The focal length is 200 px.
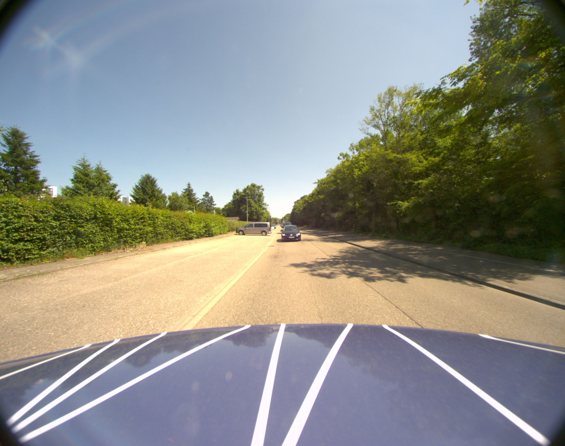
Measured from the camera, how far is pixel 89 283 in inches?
216

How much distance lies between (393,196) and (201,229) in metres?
18.4

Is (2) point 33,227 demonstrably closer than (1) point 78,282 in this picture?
No

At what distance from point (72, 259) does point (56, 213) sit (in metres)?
1.84

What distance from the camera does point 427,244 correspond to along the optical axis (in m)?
12.9

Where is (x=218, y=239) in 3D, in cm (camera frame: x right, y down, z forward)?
(-661, 142, 1999)

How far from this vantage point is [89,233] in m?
8.38

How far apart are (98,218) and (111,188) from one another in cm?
2600

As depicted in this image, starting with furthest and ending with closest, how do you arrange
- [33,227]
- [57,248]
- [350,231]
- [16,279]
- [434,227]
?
[350,231] > [434,227] > [57,248] > [33,227] > [16,279]

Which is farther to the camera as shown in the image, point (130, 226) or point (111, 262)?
point (130, 226)

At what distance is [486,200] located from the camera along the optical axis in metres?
9.83

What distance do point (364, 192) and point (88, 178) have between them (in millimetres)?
36198

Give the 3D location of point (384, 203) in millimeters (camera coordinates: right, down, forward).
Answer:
(11139, -2350, 21997)

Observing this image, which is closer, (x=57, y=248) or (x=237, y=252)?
(x=57, y=248)

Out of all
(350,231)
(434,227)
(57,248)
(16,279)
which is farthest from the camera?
(350,231)

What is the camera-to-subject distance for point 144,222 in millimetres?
11809

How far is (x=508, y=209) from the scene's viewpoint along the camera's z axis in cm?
880

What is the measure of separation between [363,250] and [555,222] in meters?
7.48

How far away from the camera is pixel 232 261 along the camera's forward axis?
29.3ft

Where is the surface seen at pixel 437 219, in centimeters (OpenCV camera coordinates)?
(1086, -40, 1398)

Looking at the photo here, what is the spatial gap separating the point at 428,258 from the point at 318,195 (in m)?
47.7

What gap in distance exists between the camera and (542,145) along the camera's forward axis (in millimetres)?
7493

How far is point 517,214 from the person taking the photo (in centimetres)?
1007
